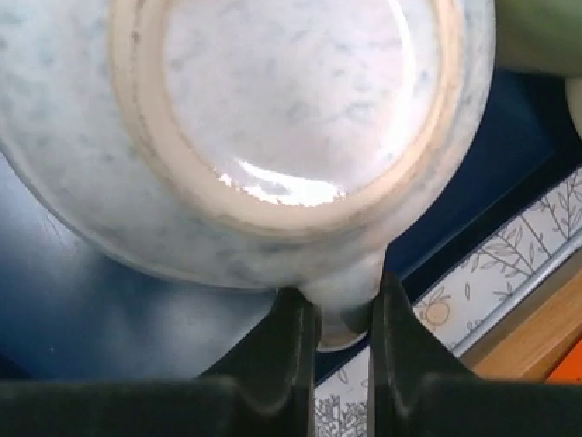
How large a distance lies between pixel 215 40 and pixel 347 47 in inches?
0.73

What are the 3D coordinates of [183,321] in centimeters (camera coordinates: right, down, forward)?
(-3.5, 3.4, 18.6)

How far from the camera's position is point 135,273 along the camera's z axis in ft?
0.59

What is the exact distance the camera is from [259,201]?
83 millimetres

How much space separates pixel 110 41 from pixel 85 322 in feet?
0.41

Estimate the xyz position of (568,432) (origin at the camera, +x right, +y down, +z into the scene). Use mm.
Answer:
(16, 12, 30)

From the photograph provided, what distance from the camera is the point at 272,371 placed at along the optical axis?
0.08 m

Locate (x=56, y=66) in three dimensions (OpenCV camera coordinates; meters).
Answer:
(-0.032, -0.021, 0.080)

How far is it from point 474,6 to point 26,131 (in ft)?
0.24

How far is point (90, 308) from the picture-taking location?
0.18m

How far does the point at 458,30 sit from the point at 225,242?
51 mm

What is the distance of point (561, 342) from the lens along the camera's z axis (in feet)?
0.67

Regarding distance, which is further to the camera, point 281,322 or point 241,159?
point 281,322

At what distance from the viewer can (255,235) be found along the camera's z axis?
3.44 inches

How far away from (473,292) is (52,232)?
0.14 m

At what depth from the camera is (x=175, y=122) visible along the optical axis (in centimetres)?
7.9

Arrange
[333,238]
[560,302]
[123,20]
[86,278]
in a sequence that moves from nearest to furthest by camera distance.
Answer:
[123,20] < [333,238] < [86,278] < [560,302]

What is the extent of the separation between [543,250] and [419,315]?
5.4cm

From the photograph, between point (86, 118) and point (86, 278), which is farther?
point (86, 278)

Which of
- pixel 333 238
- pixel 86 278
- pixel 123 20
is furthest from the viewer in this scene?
pixel 86 278

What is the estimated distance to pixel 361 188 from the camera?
3.39 inches

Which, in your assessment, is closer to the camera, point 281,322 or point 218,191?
point 218,191

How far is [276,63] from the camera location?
0.257ft
